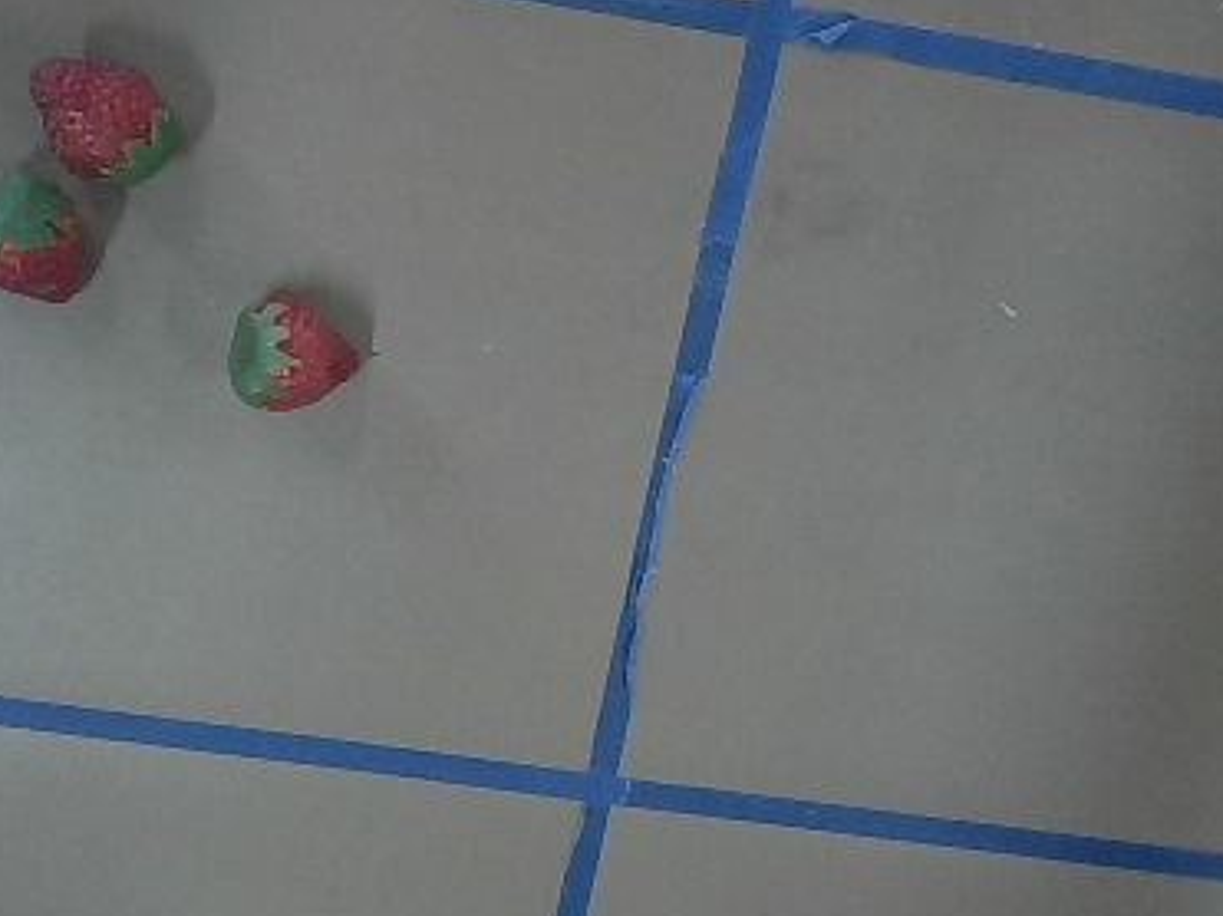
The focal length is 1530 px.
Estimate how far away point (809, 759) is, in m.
0.483
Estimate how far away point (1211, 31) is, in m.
0.423
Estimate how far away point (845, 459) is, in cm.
45.5
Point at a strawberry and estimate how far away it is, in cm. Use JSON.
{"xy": [110, 126], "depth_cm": 39.1}
